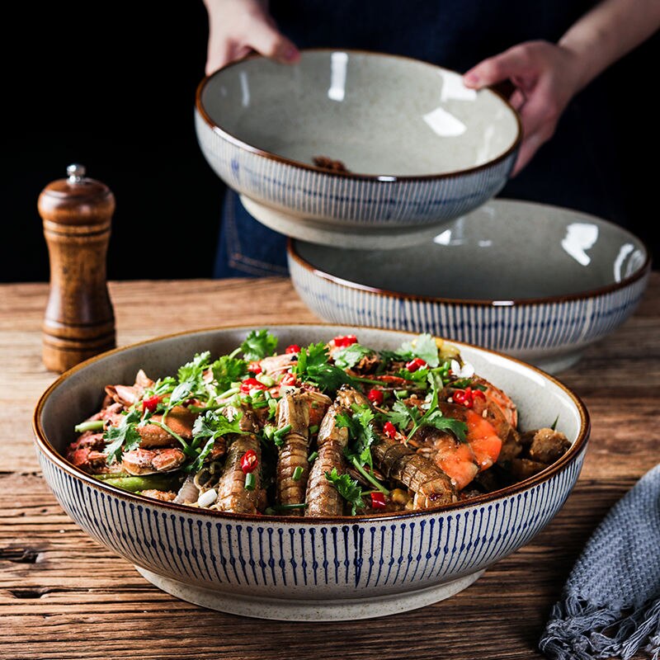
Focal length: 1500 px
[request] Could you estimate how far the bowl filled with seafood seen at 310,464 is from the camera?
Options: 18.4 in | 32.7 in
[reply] 32.7 in
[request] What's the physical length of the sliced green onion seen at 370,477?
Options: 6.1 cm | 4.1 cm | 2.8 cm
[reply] 2.8 cm
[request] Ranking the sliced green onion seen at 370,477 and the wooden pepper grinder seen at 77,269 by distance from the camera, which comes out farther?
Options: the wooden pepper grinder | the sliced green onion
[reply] the wooden pepper grinder
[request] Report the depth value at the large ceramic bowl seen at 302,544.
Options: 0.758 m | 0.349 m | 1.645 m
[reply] 0.758 m
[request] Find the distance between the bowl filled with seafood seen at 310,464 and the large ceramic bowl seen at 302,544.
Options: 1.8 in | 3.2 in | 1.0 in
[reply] 3.2 in
